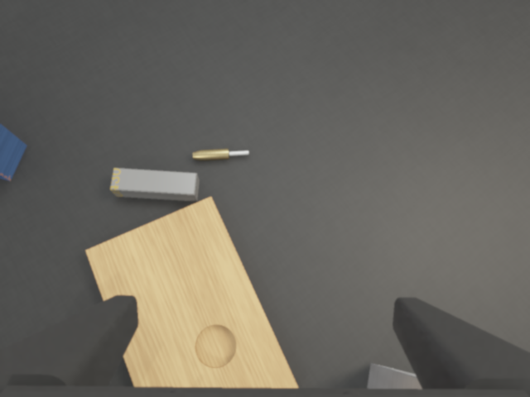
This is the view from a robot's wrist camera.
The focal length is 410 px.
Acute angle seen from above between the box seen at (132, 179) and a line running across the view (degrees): 3
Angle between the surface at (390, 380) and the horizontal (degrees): 90
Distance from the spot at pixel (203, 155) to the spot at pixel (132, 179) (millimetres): 62
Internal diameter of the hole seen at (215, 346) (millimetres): 31
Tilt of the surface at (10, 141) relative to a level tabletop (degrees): 90
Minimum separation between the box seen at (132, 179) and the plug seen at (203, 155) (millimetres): 17
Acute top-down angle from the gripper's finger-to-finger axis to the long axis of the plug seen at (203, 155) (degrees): 5
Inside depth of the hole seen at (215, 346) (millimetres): 7
